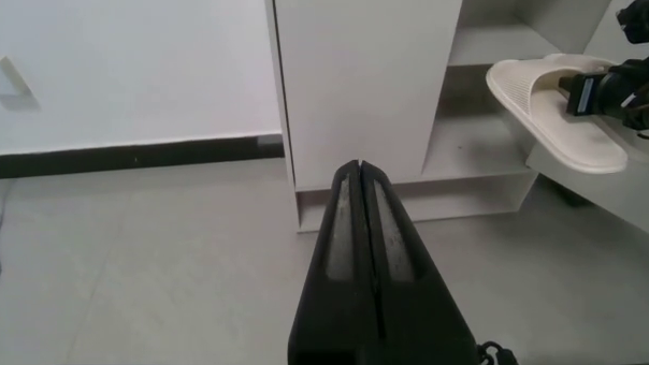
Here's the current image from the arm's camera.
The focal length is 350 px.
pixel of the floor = 149,280
